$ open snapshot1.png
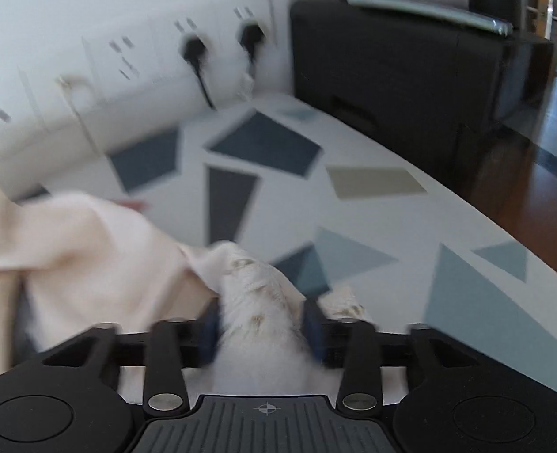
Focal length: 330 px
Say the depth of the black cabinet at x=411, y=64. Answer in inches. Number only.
11.0
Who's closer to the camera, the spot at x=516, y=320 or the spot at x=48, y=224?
spot at x=516, y=320
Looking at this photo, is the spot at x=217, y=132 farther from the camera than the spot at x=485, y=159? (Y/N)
Y
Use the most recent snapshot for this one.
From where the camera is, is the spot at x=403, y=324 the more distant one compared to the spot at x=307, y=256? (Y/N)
N
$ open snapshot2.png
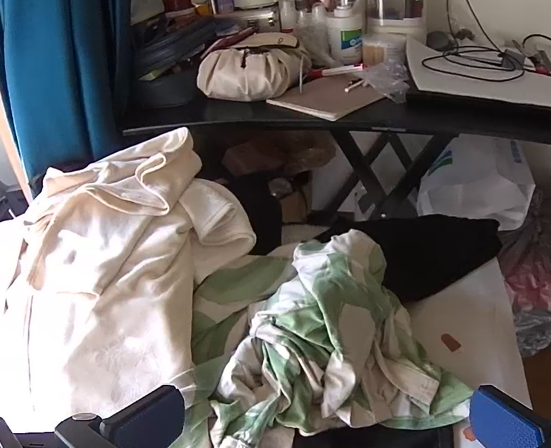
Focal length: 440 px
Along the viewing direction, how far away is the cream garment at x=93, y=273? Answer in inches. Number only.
21.6
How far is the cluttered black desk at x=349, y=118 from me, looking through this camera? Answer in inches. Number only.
30.9
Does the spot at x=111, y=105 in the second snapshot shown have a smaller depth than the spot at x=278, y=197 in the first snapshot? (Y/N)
N
